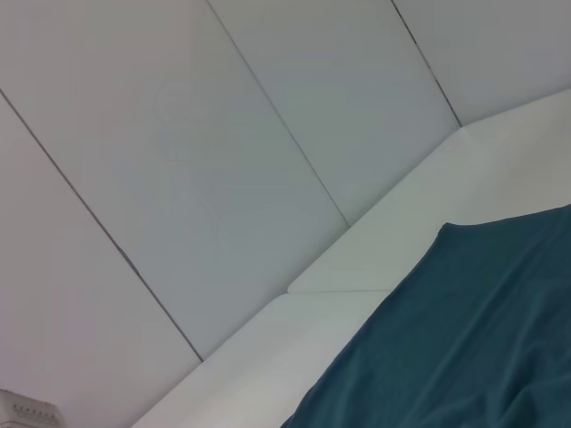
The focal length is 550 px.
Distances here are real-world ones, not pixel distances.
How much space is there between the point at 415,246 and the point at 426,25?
1.807ft

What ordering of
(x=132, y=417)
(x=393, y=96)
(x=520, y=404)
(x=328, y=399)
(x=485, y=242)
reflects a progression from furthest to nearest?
(x=393, y=96) > (x=132, y=417) > (x=485, y=242) > (x=328, y=399) > (x=520, y=404)

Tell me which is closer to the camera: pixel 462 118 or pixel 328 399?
pixel 328 399

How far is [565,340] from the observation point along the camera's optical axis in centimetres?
44.3

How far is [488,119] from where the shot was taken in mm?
1141

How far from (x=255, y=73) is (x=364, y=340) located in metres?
0.57

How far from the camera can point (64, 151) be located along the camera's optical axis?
0.85m

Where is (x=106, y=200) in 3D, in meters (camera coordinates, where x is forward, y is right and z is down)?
(0.875, -0.279, -0.021)

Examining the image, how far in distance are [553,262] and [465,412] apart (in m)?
0.20

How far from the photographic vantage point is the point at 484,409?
16.82 inches

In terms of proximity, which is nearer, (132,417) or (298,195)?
(132,417)

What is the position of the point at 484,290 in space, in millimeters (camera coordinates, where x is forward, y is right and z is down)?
(581, 207, 80)

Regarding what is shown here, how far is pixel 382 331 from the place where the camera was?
0.63 m

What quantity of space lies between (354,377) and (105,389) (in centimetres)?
45.1

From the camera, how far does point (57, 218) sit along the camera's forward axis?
0.84 m

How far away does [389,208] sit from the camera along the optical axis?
1.03m

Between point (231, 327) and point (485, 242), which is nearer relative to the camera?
point (485, 242)

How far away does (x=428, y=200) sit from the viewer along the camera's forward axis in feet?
3.09

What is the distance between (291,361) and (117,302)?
0.31m

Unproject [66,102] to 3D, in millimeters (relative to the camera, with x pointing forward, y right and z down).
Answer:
(857, -332, -170)

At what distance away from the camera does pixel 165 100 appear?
0.93 metres

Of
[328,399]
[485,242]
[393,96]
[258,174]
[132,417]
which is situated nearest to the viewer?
[328,399]

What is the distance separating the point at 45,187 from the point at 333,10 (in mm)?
627
